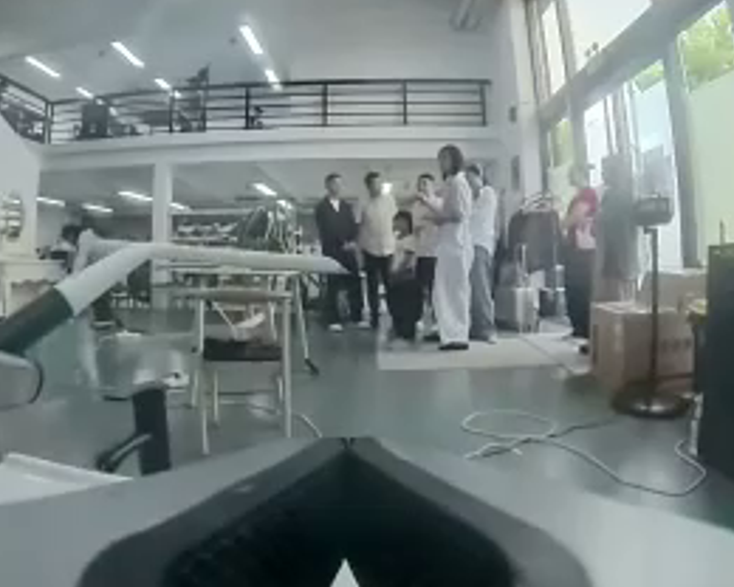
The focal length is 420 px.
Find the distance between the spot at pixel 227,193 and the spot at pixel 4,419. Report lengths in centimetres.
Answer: 495 centimetres
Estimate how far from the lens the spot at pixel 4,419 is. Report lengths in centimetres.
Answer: 177 centimetres
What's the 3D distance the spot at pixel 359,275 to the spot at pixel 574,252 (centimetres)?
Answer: 219 centimetres
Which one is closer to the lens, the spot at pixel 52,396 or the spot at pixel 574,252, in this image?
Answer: the spot at pixel 52,396
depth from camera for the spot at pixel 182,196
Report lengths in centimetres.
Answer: 621 centimetres
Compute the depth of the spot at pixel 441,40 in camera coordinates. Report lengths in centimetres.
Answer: 550 centimetres
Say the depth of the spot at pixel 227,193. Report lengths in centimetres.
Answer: 620 centimetres
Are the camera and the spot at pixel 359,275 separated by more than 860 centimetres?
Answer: no
